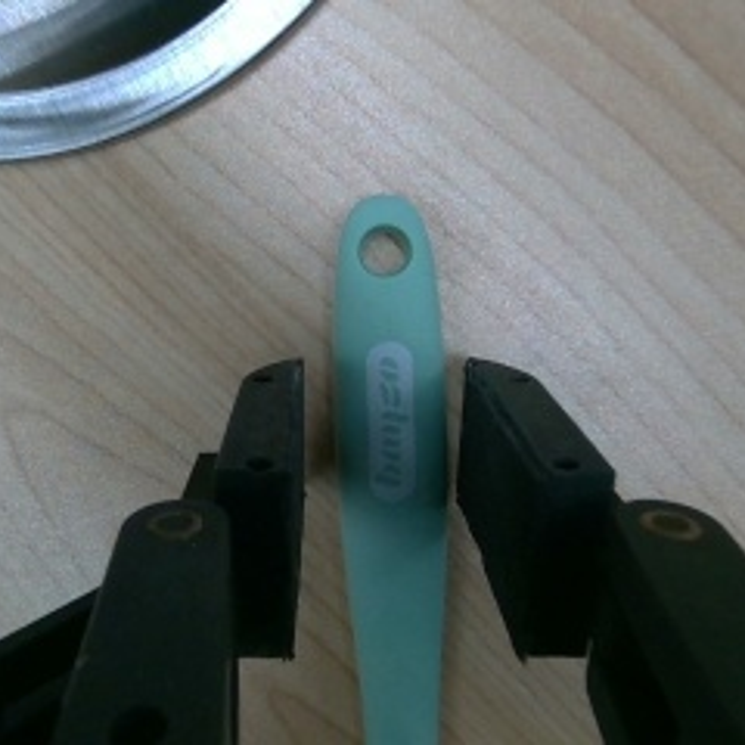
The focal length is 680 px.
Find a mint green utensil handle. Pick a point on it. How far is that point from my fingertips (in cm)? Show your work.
Where the fingertips would meet: pixel (381, 411), depth: about 11.2 cm
Mint green utensil handle: pixel (389, 398), depth: about 9.0 cm
Forward = object depth - fingertip depth = 9.0 - 11.2 = -2.2 cm
Right of the fingertips: about -0.1 cm
Down from the fingertips: about -0.3 cm
Distance = sqrt(forward^2 + right^2 + down^2) = sqrt((-2.2)^2 + (-0.1)^2 + (-0.3)^2) = 2.2 cm
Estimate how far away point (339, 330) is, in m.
0.092
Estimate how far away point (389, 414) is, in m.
0.090
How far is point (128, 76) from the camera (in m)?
0.106
